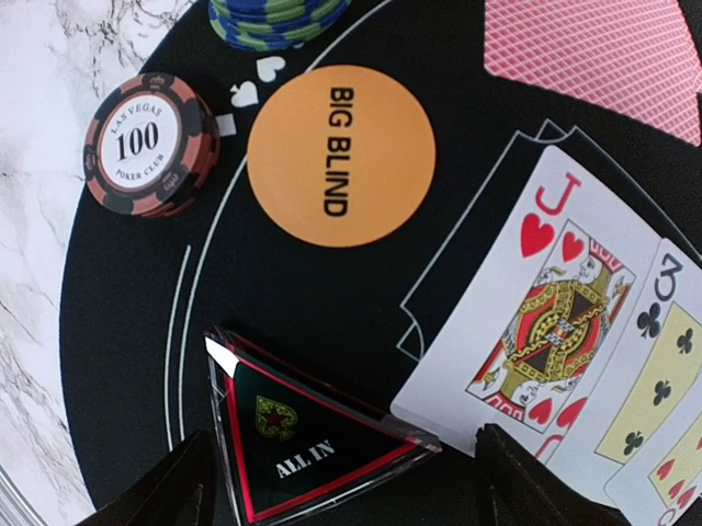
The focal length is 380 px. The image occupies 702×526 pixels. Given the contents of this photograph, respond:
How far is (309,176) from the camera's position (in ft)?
0.307

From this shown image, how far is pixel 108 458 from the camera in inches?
4.14

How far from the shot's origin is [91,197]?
102 millimetres

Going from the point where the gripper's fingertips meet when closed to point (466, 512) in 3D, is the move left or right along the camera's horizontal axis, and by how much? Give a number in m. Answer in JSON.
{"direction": "right", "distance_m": 0.038}

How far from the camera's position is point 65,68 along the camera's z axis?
106 millimetres

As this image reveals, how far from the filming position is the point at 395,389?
9.8 cm

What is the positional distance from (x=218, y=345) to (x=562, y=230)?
9.9 cm

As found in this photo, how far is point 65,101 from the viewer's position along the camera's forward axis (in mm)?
106

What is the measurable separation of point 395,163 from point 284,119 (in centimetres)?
3.1

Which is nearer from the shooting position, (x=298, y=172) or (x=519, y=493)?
(x=519, y=493)

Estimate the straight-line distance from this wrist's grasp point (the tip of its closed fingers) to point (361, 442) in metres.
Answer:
0.005

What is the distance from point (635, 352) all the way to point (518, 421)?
0.045 meters

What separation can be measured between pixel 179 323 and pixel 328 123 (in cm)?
6.9

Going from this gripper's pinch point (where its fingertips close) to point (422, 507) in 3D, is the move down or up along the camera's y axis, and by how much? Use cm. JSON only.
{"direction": "down", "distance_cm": 2.4}

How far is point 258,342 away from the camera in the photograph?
10.0 cm

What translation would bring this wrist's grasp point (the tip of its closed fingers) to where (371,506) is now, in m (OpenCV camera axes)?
(0.008, 0.024, 0.005)

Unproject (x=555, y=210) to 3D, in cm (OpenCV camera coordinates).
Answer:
(5.9, -1.4, 9.3)

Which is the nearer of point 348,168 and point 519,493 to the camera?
point 519,493

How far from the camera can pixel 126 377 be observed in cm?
10.3

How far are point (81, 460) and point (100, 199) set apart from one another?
10.0 cm

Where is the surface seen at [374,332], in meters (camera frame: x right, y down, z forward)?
(0.009, 0.019, 0.098)

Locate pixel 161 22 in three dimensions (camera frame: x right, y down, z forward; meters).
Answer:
(-0.062, -0.082, 0.102)

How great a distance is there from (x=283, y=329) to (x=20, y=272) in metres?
0.109

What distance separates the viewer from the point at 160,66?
100 millimetres
